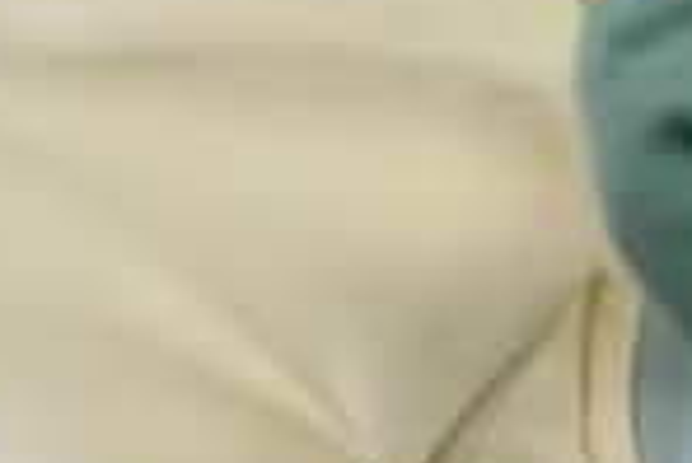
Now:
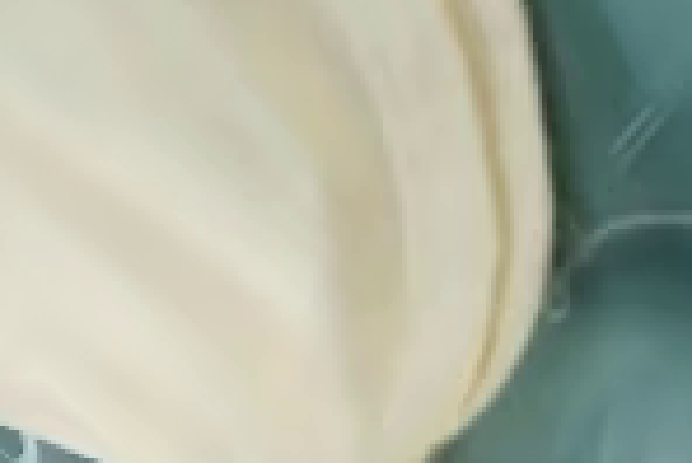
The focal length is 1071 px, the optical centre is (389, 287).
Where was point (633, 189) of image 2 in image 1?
out of view
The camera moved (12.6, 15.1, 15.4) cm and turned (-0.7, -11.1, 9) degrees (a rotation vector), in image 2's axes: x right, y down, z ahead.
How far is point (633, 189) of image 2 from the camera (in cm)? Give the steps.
In image 1: out of view, so can't triangulate
Depth ≈ 15.1 cm
